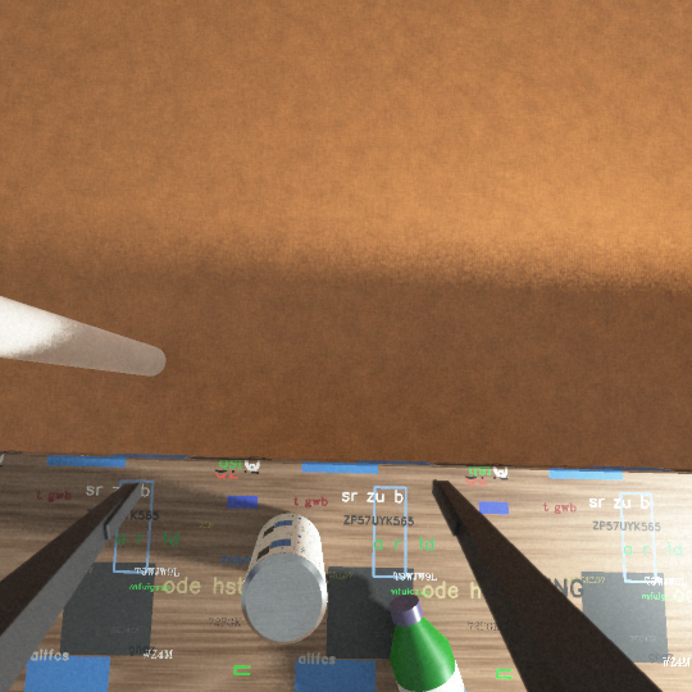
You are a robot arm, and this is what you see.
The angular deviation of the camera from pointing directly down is 9°.
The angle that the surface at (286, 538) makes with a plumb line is 0°.
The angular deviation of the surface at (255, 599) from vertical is 90°.
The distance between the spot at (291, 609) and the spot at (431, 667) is 16.0 centimeters.
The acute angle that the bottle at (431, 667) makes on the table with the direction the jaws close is 73°.
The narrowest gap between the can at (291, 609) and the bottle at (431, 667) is 7.6 centimeters.
